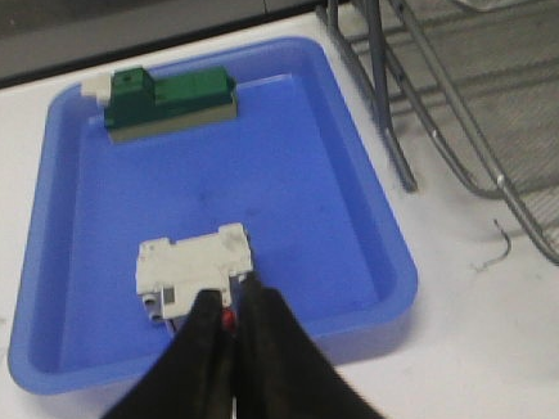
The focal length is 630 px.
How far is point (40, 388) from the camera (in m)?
0.376
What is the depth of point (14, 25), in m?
0.646
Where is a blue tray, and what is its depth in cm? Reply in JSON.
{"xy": [284, 169], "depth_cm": 51.5}
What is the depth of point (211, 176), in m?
0.525
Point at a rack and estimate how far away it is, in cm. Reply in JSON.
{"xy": [530, 97], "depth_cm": 51.6}
